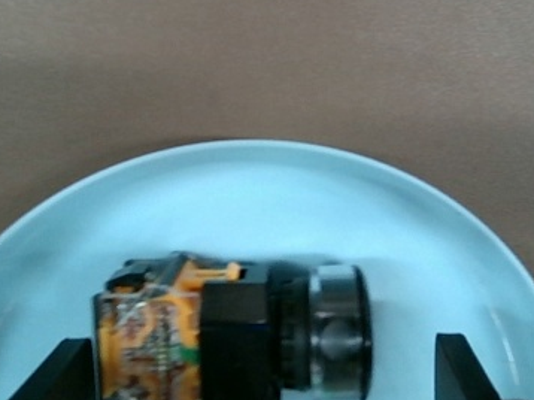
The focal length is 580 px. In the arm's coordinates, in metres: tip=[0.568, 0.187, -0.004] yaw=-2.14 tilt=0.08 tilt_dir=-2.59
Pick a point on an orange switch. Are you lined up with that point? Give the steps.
Orange switch: pixel (228, 347)
Spot straight below the gripper: (268, 347)
Gap right in the picture ≈ -0.009 m
Gap up in the picture ≈ 0.013 m
Picture right, in the arm's axes = (cos(yaw), sin(yaw)) = (cos(-2.14), sin(-2.14)) = (-0.539, -0.842)
Picture up, in the arm's axes = (-sin(yaw), cos(yaw)) = (0.842, -0.539)
Move = gap right × picture right + gap up × picture up = -0.009 × (-0.539, -0.842) + 0.013 × (0.842, -0.539) = (0.016, 0.001) m
New position = tip + move = (0.568, 0.187) + (0.016, 0.001) = (0.584, 0.188) m
Distance to move = √(0.016² + 0.001²) = 0.016 m
Lined up (within 0.02 m)? 0.016 < 0.02, so yes
